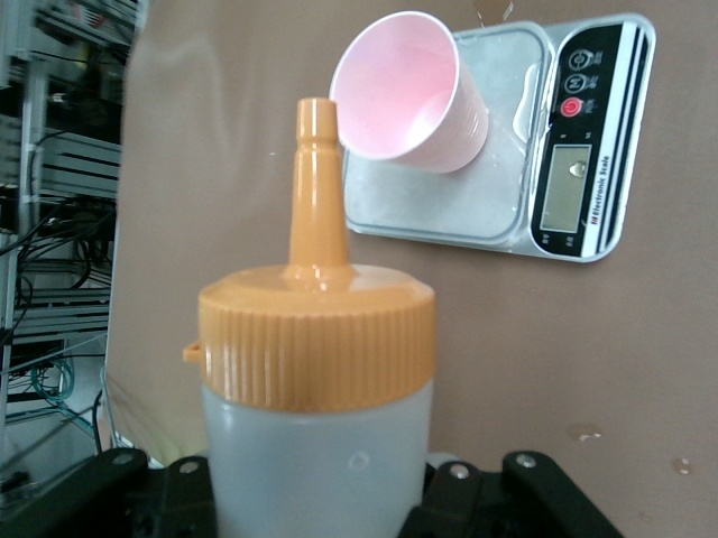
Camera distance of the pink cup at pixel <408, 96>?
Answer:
28.2 cm
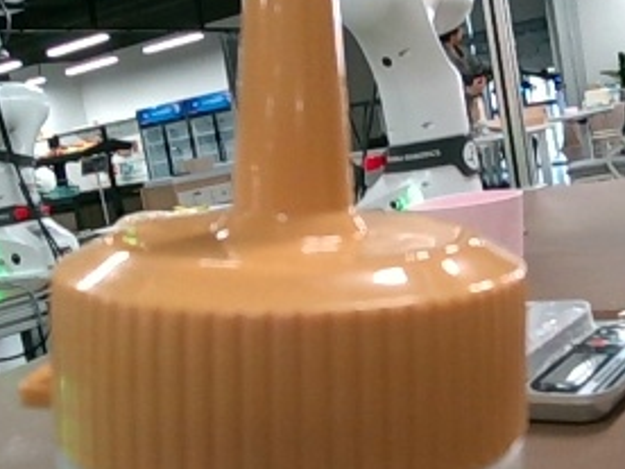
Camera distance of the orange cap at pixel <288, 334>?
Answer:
7.4 cm
